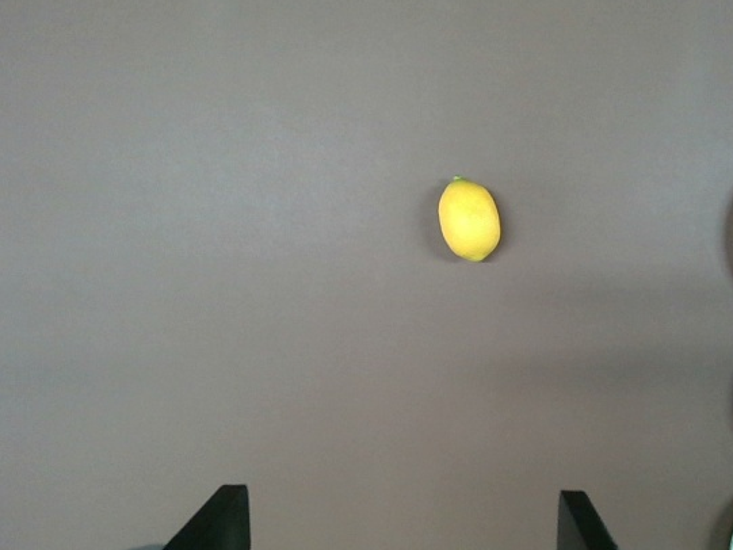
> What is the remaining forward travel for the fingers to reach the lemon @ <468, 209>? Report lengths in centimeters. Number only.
40
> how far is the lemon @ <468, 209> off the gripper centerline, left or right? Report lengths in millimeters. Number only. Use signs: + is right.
41
